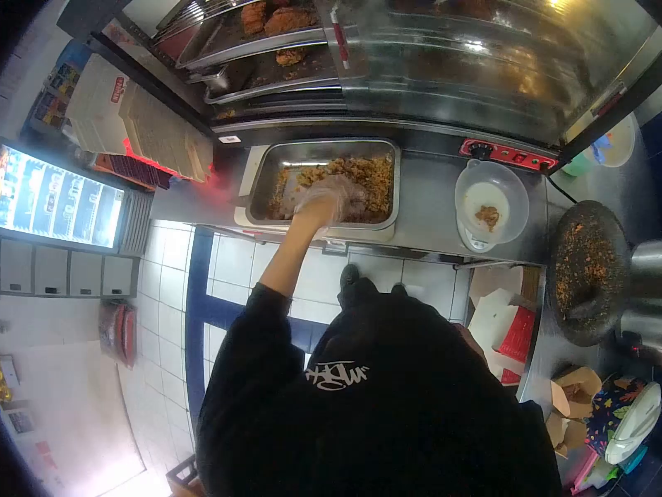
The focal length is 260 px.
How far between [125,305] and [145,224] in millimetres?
793

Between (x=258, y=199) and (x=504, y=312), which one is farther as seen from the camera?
(x=504, y=312)

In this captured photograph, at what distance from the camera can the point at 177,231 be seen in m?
1.64

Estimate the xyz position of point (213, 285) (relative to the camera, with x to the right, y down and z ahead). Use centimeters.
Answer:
(-78.2, 24.1, 155.4)

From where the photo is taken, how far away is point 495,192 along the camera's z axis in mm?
451

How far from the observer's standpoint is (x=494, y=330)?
79.4 cm

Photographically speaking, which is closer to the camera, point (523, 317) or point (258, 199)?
point (258, 199)

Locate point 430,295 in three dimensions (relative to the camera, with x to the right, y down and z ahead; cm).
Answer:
(52.8, 25.4, 127.3)

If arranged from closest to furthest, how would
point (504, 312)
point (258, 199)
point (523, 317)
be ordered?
point (258, 199), point (523, 317), point (504, 312)

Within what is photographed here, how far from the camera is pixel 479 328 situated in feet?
2.67

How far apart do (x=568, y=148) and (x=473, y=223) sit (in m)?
0.30

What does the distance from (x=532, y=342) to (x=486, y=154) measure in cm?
45.6

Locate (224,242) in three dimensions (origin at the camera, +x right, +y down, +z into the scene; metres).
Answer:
(-0.706, -0.035, 1.581)

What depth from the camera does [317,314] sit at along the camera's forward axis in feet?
5.06

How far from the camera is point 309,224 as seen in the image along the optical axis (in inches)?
16.11

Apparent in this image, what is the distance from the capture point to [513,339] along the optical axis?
65.8 centimetres

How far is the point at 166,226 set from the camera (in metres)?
1.62

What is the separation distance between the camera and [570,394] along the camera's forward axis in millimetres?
326

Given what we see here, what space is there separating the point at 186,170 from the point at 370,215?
1.428ft

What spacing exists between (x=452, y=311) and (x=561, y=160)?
1.04 metres

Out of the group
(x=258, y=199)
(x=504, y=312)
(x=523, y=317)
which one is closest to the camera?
(x=258, y=199)

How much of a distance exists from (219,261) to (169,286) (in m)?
0.56
